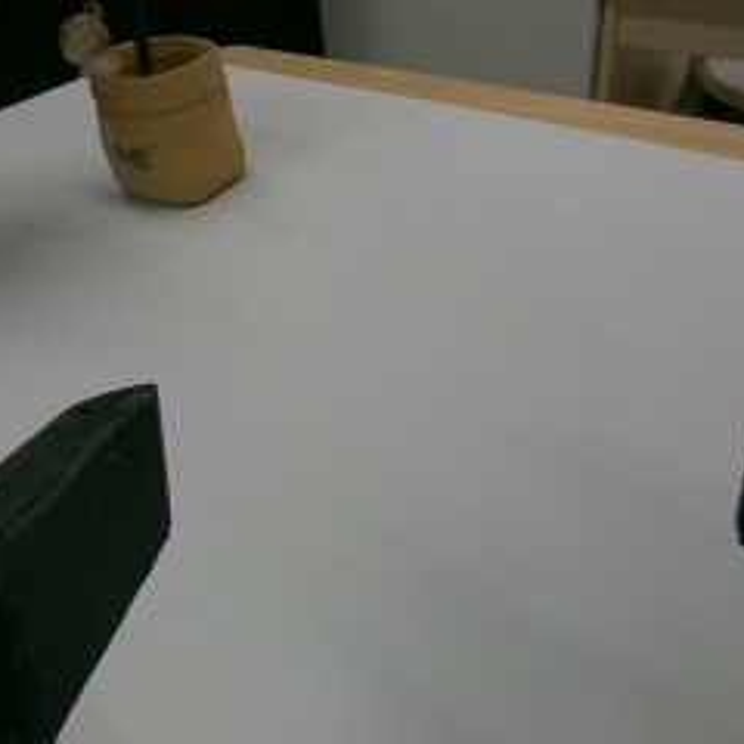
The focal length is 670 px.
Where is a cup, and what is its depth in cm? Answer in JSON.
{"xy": [172, 141], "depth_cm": 37.3}
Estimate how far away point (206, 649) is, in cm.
19.2
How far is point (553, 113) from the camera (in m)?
0.492
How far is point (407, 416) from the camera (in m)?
0.254
